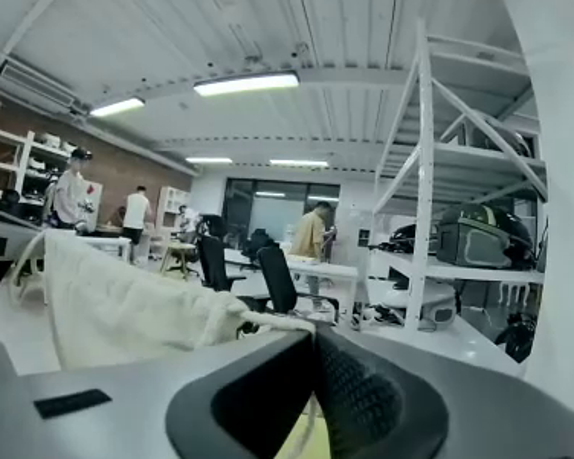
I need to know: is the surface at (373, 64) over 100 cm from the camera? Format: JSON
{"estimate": true}

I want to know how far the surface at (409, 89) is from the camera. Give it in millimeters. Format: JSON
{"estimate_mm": 898}

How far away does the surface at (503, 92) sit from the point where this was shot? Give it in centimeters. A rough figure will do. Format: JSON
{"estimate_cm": 70}

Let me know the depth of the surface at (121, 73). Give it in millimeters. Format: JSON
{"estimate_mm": 2492}

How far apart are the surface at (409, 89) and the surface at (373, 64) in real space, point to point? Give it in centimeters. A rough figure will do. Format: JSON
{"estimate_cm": 151}

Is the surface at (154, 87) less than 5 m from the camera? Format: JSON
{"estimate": true}

